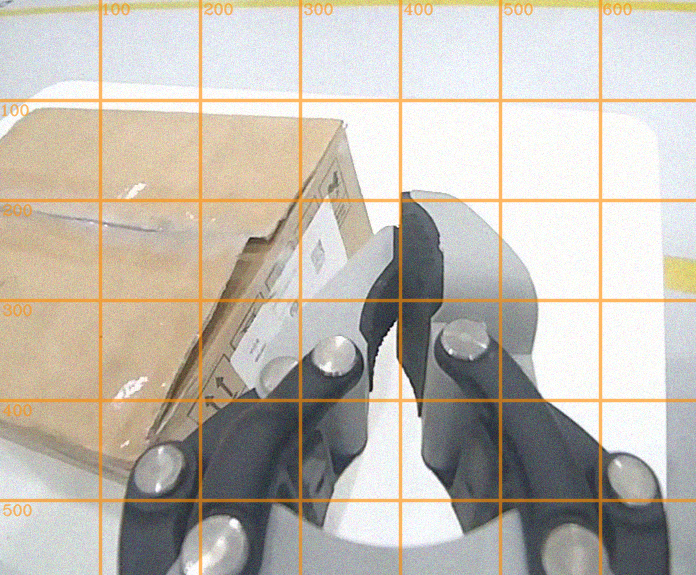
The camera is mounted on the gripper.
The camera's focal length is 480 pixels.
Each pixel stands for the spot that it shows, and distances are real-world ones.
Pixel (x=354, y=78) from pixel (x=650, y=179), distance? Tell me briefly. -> About 1.58 m.
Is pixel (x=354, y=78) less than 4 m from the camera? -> Yes
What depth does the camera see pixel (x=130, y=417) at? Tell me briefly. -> Around 0.23 m.
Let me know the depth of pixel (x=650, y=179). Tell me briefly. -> Looks like 0.44 m.
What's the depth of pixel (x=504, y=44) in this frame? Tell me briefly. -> Roughly 1.76 m.
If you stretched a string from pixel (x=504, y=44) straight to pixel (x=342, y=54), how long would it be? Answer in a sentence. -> They're about 0.68 m apart.
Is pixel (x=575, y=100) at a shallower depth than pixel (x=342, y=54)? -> Yes
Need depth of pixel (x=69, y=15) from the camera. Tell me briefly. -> Roughly 2.89 m from the viewpoint.
